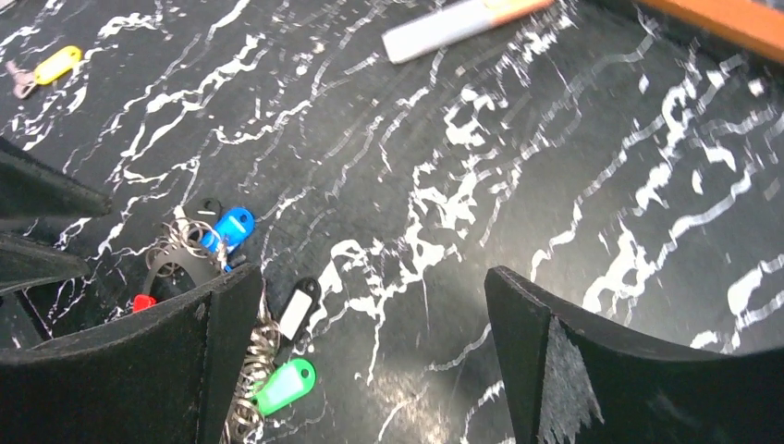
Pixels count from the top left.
A gripper heading camera-left to come level with the green key near [289, 384] halts here. Which error is this, stopped short or overshot?
stopped short
Seen from the camera, does reaching the yellow-headed key near [67, 57] from its left put the hand between the green key near [289, 384] and the yellow-headed key near [67, 57]?
no
In OpenGL-style texture coordinates with v = 0 at the bottom of the image, which has the smaller v, the yellow-headed key near [67, 57] or the green key near [289, 384]?
the green key
